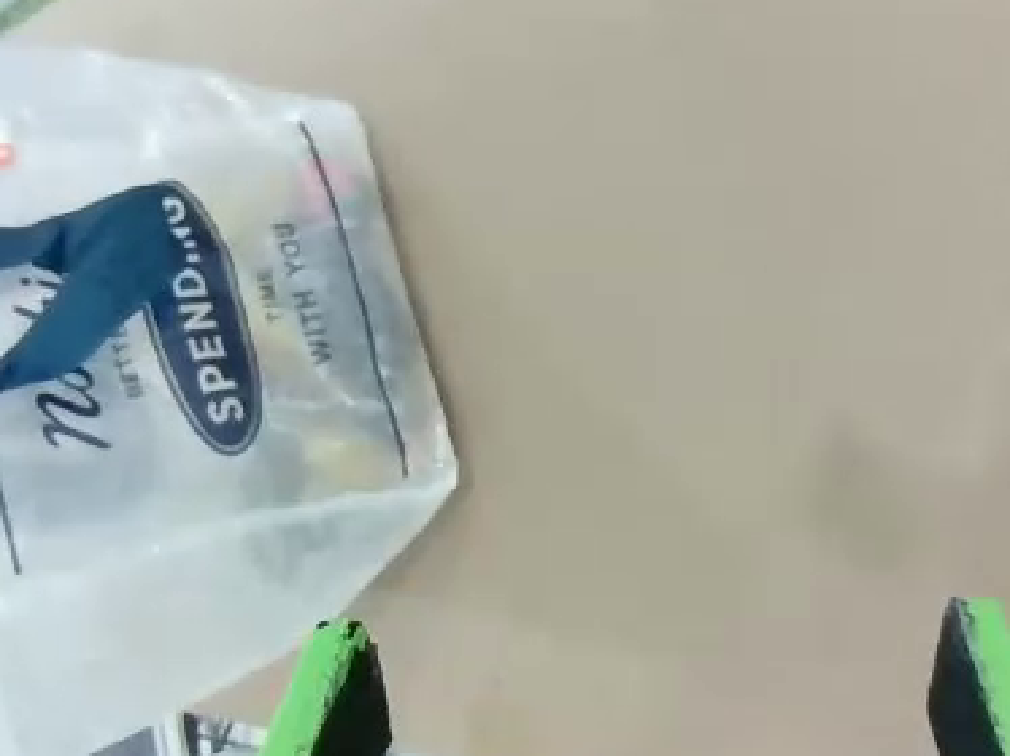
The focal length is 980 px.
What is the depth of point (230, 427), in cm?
37.6
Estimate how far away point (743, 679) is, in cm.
40.3
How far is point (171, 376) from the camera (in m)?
0.357
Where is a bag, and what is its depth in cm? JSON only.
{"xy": [157, 414], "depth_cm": 35.1}
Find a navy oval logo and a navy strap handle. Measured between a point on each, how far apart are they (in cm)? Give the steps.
Navy oval logo: pixel (201, 330), depth ≈ 37.0 cm
Navy strap handle: pixel (114, 257), depth ≈ 34.6 cm
Gap across the image ≈ 3.8 cm
Depth gap = 37.0 − 34.6 = 2.4 cm
Total distance = √(gap across the image² + depth gap²) = √(3.8² + 2.4²) = 4.5 cm
